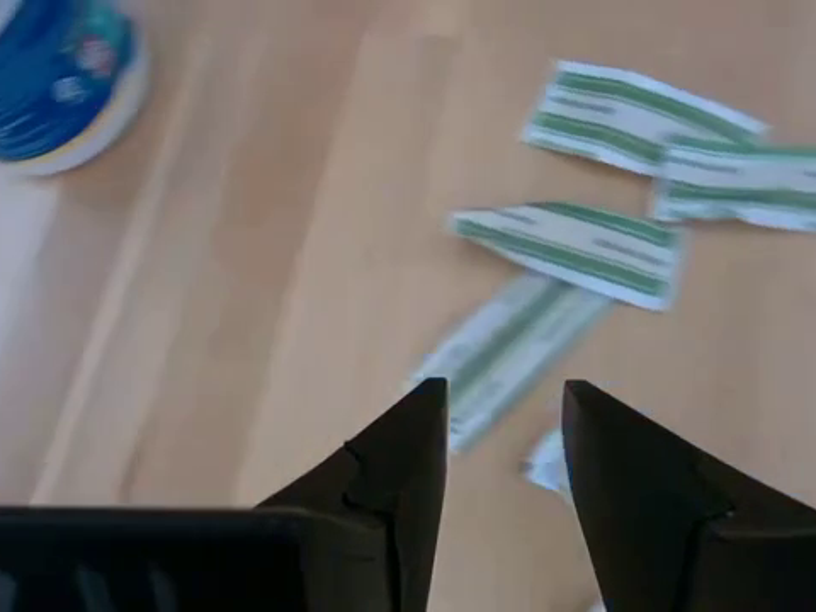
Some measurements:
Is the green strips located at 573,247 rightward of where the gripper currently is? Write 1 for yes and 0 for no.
1

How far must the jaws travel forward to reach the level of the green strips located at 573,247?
11.3 centimetres.

